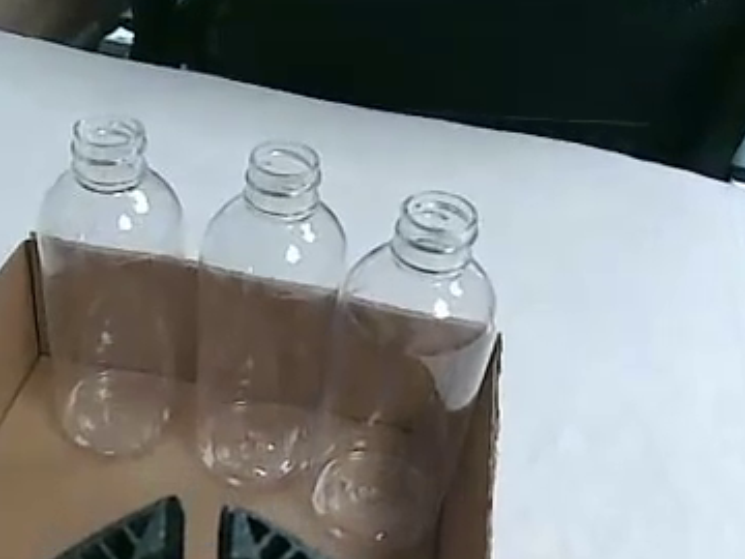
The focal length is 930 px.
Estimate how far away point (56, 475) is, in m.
0.306
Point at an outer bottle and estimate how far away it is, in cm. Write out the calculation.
Location: (412, 348)
Endpoints: (334, 358), (480, 379)
Span in the image = √((480 − 334)² + (379 − 358)²) = 148 px
Actual span ≈ 4.0 cm
Depth = focal length × actual span / span in the image = 930 × 4.0 / 148 = 25.1 cm
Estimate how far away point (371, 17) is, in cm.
59.4
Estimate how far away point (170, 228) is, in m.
0.269
